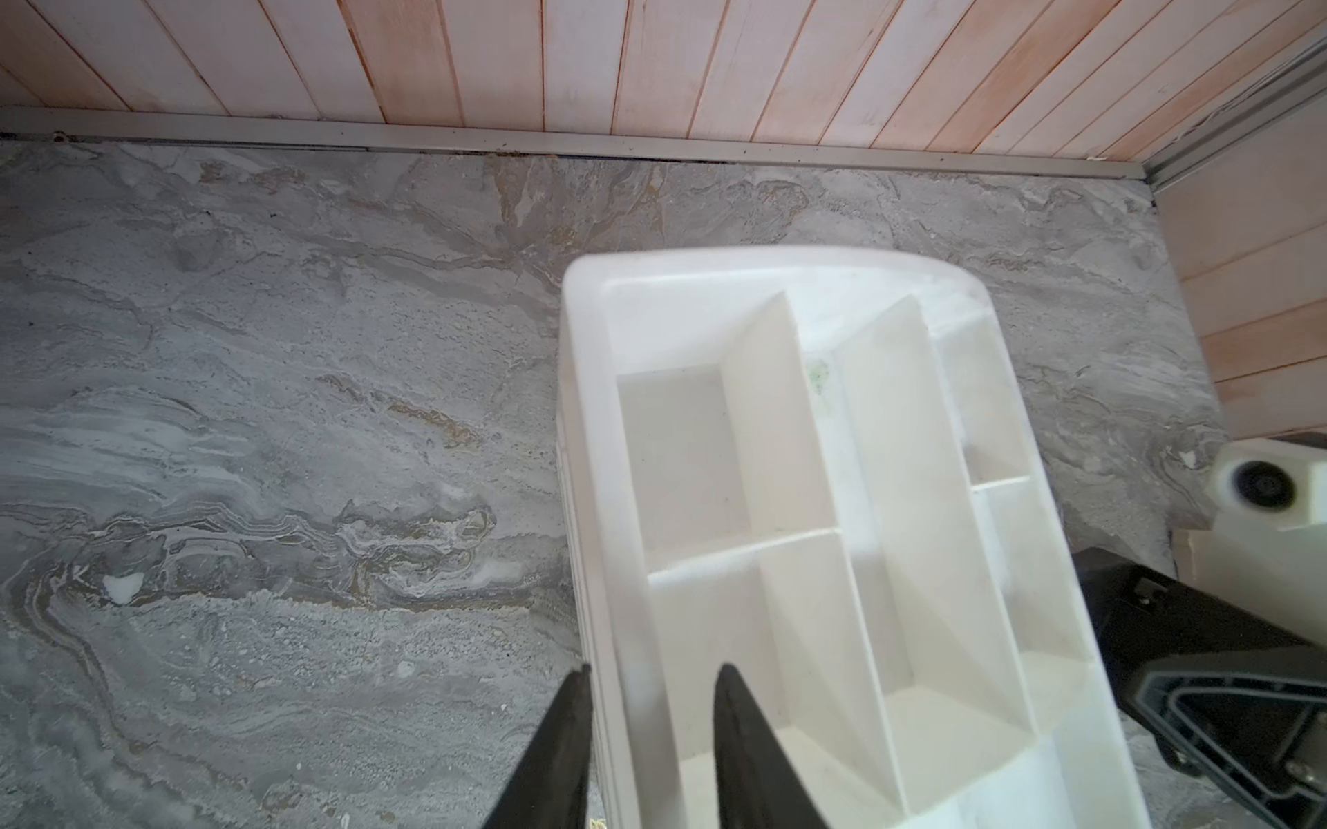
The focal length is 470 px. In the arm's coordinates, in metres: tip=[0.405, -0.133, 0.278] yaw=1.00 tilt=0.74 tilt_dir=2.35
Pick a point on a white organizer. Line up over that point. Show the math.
White organizer: at (813, 525)
Going straight down, the gripper lands at: (652, 687)
Gap right in the picture: about 0.062 m
Gap up in the picture: about 0.033 m
Picture right, in the arm's axes = (cos(yaw), sin(yaw)) = (cos(1.00), sin(1.00)) = (0.540, 0.841)
Picture up, in the arm's axes = (-sin(yaw), cos(yaw)) = (-0.841, 0.540)
Move = gap right * picture right + gap up * picture up = 0.062 * (0.540, 0.841) + 0.033 * (-0.841, 0.540) = (0.006, 0.070) m
New position = tip + move = (0.405, -0.133) + (0.006, 0.070) = (0.411, -0.063) m
Distance to move = sqrt(0.006^2 + 0.070^2) = 0.070 m
Lined up before moving (within 0.02 m)? 0.070 >= 0.02, so no
